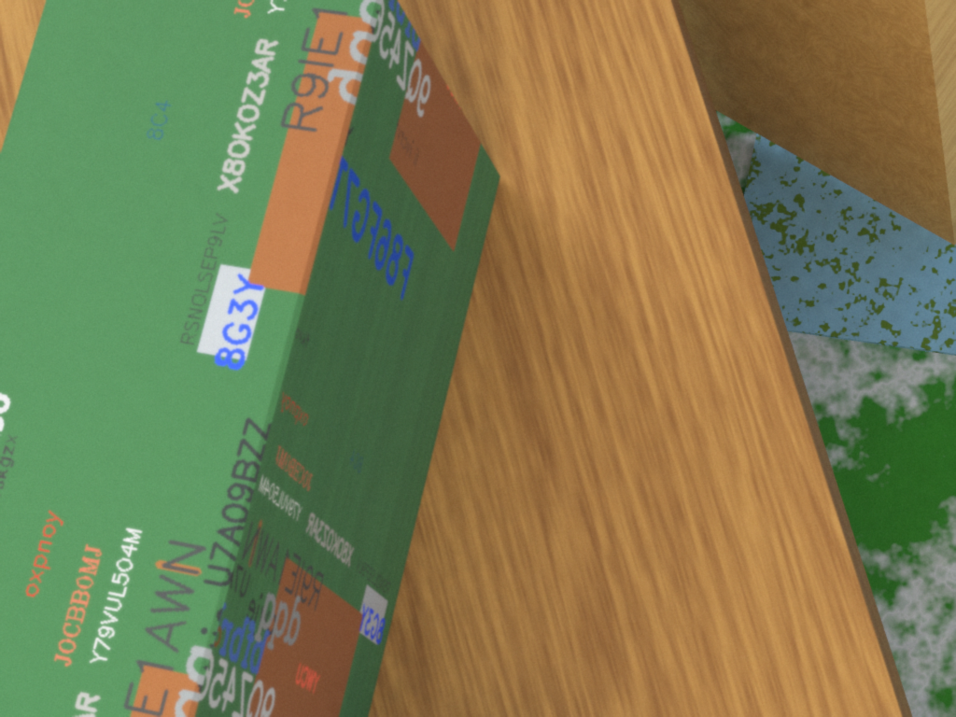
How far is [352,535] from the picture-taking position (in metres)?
0.438

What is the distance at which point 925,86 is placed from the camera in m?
0.691

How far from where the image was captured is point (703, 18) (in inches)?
29.92

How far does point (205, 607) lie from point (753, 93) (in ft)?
1.482

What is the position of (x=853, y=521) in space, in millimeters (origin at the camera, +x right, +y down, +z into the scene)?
(120, 52, 790)

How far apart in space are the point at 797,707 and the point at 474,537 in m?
0.069

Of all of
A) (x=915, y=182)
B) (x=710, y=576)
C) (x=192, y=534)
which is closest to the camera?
(x=192, y=534)

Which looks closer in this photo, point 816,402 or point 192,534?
point 192,534

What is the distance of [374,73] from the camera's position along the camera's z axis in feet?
1.347

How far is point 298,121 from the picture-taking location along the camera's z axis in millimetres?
404

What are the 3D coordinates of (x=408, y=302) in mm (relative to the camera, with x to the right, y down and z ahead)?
(-13, -10, 448)

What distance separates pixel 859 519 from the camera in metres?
0.790

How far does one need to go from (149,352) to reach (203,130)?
39 millimetres

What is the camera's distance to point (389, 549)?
18.14 inches

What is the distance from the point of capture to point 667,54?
1.614 ft

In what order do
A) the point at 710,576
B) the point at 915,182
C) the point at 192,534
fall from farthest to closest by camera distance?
the point at 915,182
the point at 710,576
the point at 192,534

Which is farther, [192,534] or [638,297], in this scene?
[638,297]

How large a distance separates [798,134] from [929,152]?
0.243ft

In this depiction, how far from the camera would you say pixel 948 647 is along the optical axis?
2.532 feet

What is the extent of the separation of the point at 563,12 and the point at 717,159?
1.81 inches

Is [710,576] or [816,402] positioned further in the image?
[816,402]

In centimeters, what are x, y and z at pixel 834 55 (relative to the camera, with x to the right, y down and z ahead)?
(10.3, -8.8, 71.6)

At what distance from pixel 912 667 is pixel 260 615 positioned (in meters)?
0.414
